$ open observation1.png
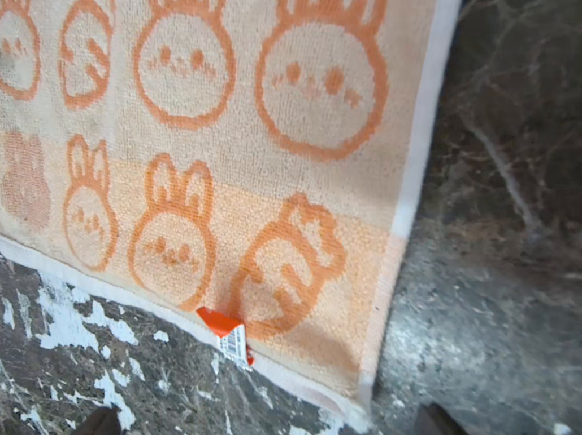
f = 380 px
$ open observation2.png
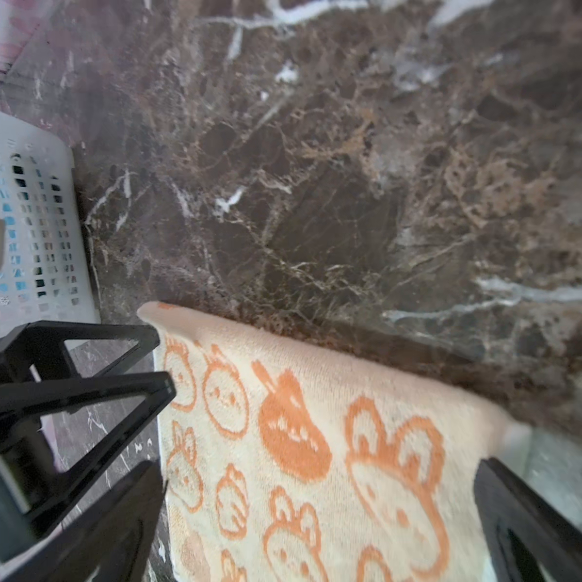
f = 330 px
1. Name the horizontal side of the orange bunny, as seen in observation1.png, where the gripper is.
Right
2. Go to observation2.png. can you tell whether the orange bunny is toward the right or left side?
Right
